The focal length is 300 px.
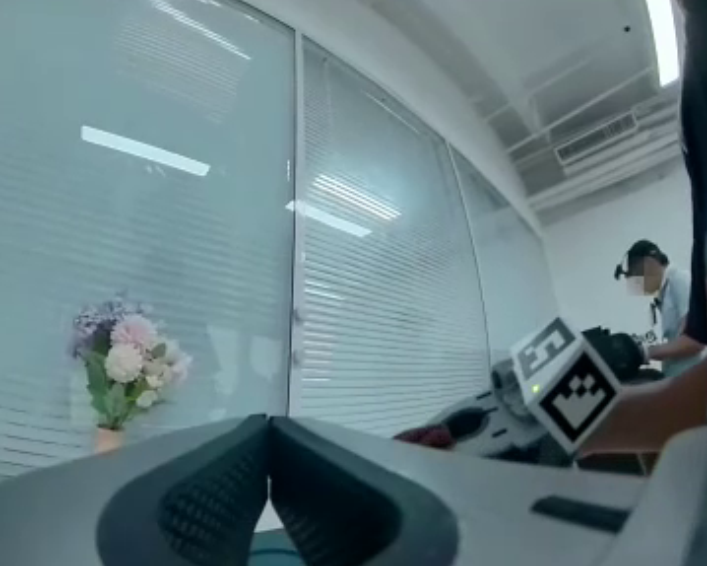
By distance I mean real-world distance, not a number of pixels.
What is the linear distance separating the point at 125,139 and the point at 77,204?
0.188 meters

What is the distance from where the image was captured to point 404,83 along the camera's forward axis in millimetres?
1631

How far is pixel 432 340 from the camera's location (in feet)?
3.455

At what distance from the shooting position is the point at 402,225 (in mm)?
1098

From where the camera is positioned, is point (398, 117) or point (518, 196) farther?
point (518, 196)

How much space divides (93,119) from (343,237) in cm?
70.1

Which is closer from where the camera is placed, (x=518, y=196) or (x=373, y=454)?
(x=373, y=454)

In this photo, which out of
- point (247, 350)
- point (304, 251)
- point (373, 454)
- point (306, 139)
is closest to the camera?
point (373, 454)

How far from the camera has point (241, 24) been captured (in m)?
0.806

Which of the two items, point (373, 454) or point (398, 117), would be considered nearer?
point (373, 454)

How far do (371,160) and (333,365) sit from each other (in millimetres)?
753

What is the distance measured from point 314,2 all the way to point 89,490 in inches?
78.84

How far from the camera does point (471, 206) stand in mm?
1703

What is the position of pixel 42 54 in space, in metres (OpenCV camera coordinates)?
(-0.673, -0.546, 0.326)

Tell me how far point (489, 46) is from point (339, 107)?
2107mm

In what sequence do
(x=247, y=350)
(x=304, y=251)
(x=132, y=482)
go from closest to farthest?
(x=132, y=482) → (x=247, y=350) → (x=304, y=251)

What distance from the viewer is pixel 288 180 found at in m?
0.764

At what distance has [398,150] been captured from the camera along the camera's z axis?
126.1 centimetres

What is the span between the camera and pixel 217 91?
664mm

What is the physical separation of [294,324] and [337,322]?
0.134m

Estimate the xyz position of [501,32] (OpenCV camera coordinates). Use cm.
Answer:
(134.3, -198.1, 199.9)

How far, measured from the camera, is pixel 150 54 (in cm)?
53.7

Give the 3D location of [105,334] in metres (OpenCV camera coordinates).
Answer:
(-0.311, 0.072, 0.292)
